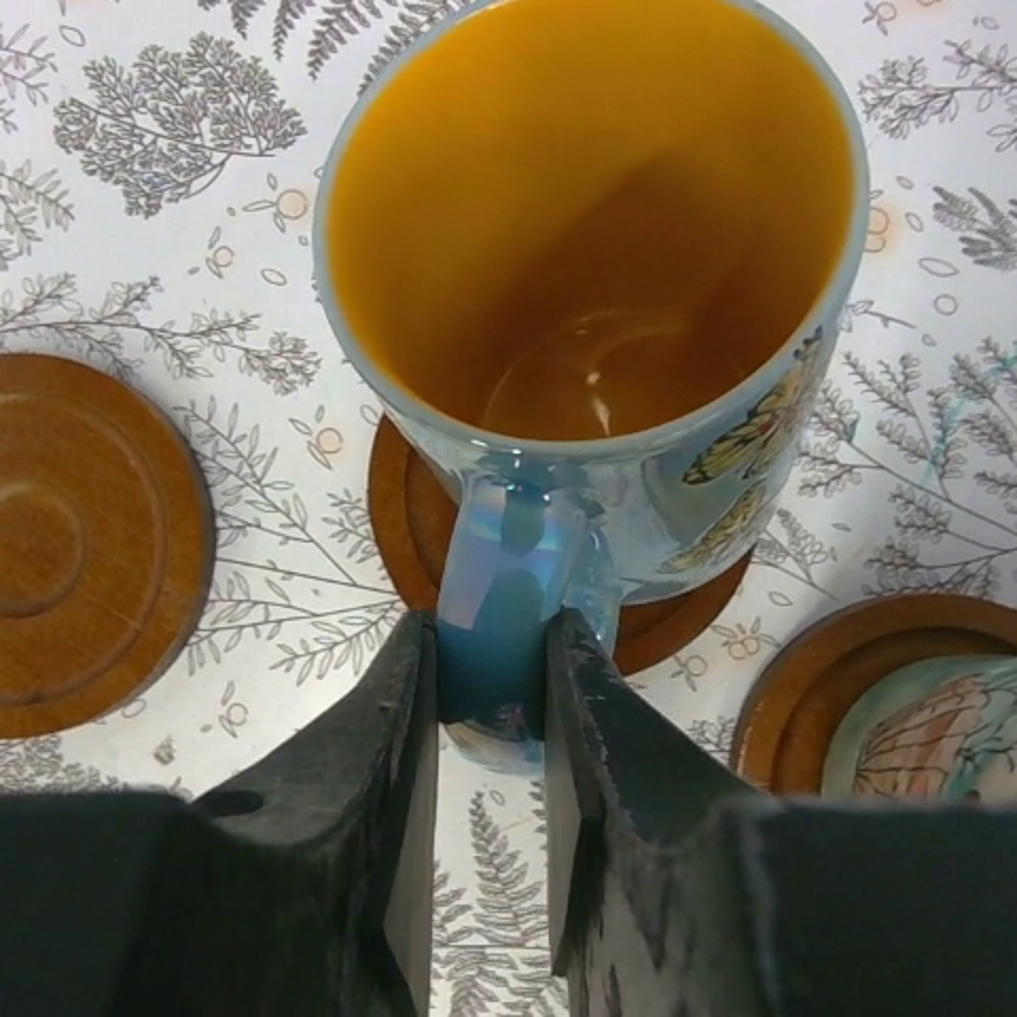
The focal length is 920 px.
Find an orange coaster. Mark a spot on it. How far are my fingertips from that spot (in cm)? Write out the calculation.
Where the fingertips would meet: pixel (493, 632), depth: about 14.9 cm
Orange coaster: pixel (903, 630), depth: about 25.1 cm
Ahead = object depth - fingertip depth = 25.1 - 14.9 = 10.2 cm
Right of the fingertips: about 11.2 cm
Down from the fingertips: about 1.2 cm
Straight-line distance = sqrt(ahead^2 + right^2 + down^2) = sqrt(10.2^2 + 11.2^2 + 1.2^2) = 15.2 cm
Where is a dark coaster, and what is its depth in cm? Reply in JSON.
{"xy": [24, 518], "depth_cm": 26.2}
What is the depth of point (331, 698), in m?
0.263
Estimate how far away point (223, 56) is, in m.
0.276
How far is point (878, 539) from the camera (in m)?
0.261
